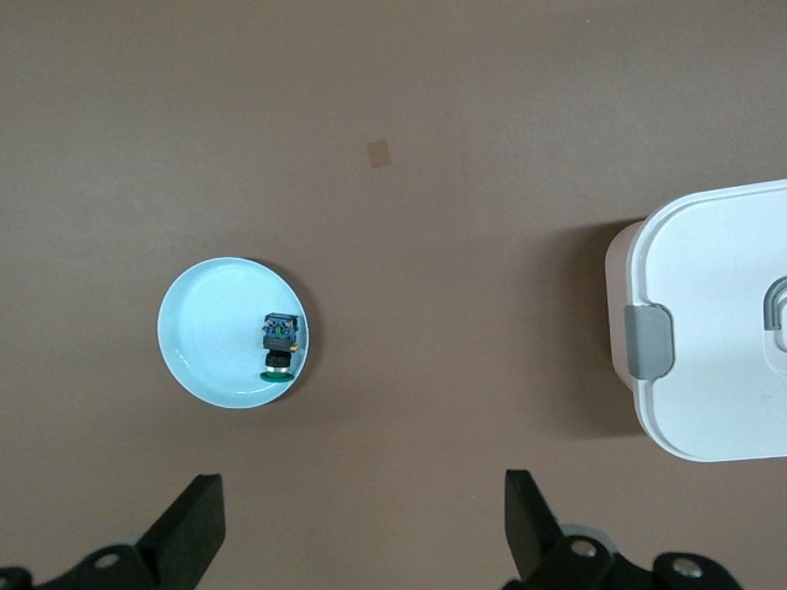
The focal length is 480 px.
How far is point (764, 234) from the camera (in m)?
0.385
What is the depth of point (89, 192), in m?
0.574
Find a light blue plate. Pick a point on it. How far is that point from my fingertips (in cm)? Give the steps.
Where the fingertips would meet: pixel (367, 480), depth ≈ 16.4 cm
Light blue plate: pixel (214, 310), depth ≈ 57.9 cm
Ahead = object depth − fingertip depth = 57.9 − 16.4 = 41.5 cm
Right of the fingertips ≈ -21.2 cm
Down from the fingertips ≈ -5.0 cm
Total distance = √(ahead² + right² + down²) = √(41.5² + (-21.2)² + (-5.0)²) = 46.9 cm
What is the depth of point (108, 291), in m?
0.589
